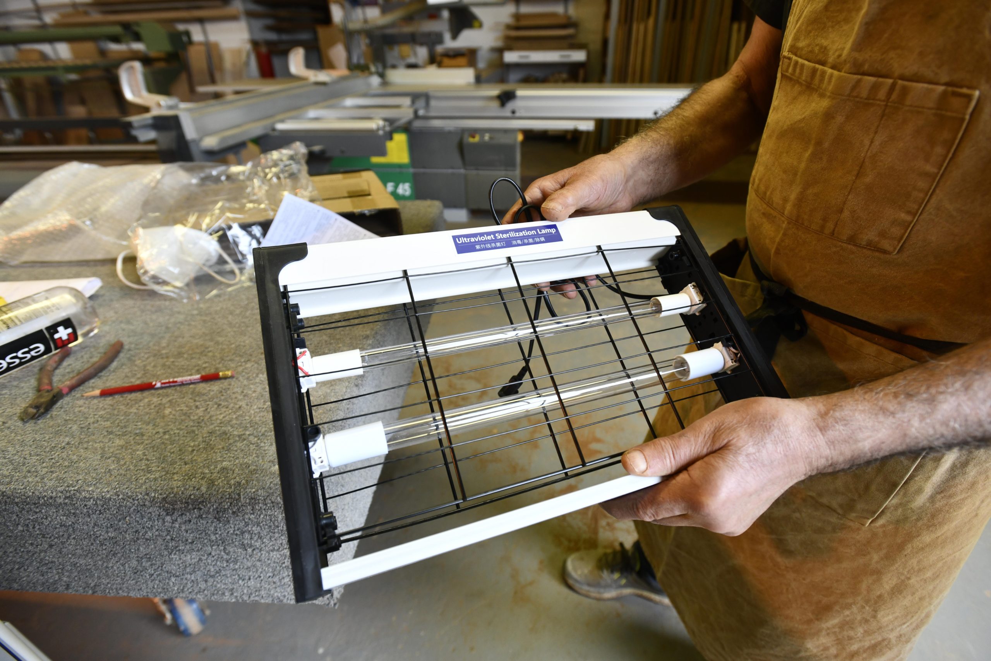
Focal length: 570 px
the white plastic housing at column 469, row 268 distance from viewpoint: 43.6 cm
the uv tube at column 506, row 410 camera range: 41.8 cm
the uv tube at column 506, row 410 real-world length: 31.1 cm
